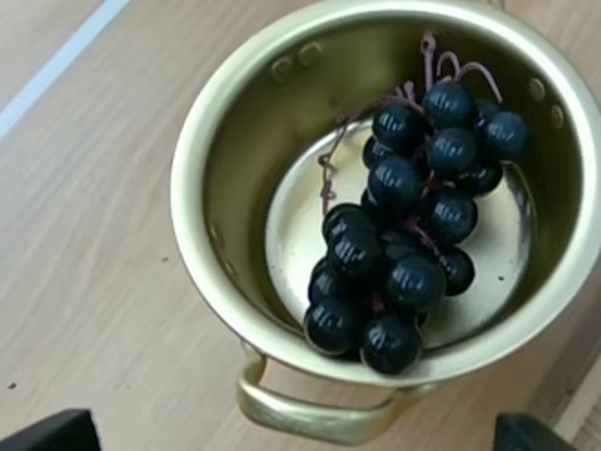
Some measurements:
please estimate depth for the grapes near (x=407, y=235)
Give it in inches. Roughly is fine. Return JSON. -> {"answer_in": 11}
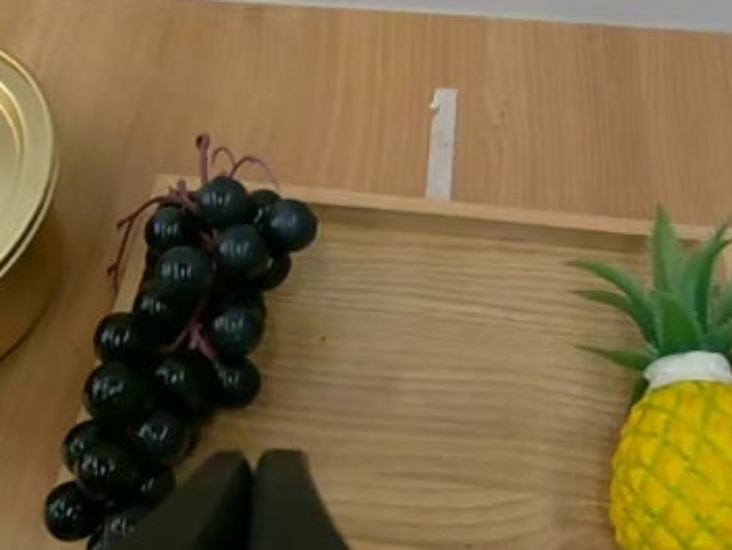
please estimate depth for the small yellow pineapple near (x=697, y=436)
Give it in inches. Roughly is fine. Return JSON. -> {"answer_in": 10}
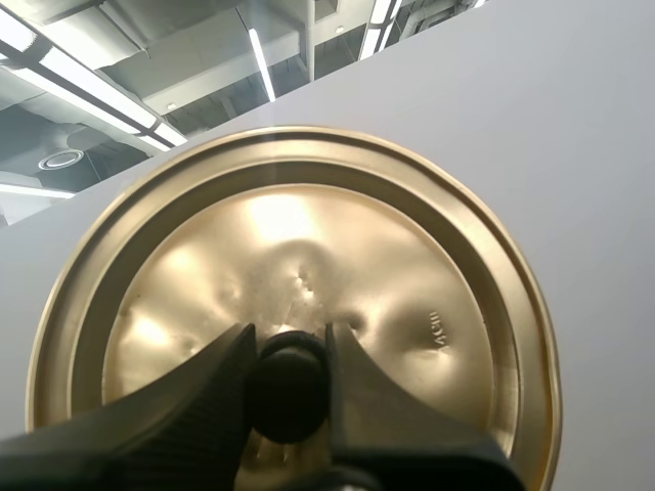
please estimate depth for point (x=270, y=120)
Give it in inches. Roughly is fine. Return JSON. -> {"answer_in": 12}
